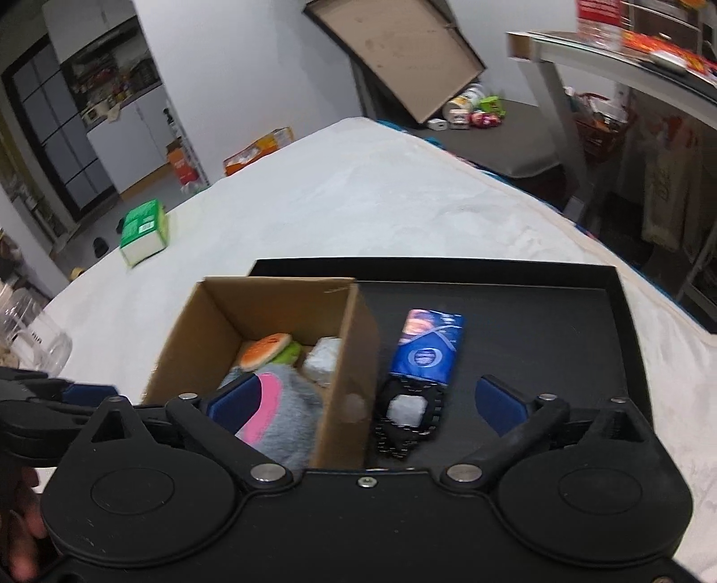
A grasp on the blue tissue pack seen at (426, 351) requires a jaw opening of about 4.7 cm.
